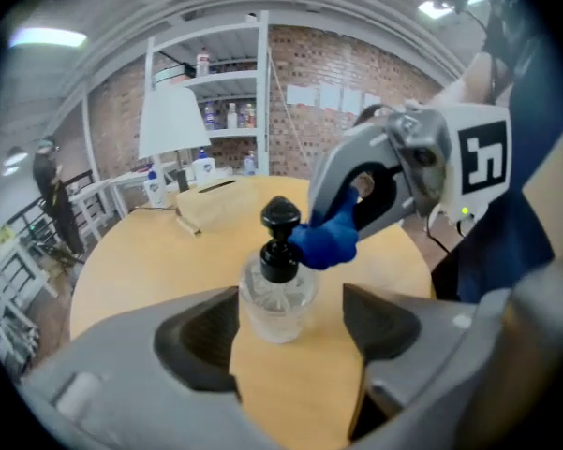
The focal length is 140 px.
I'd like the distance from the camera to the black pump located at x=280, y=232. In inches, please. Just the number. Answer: 2.9
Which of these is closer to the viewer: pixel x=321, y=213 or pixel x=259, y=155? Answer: pixel x=321, y=213
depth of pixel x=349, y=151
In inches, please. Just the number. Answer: 3.4
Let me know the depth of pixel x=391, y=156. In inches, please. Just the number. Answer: 3.2
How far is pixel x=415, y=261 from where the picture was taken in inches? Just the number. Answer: 9.9
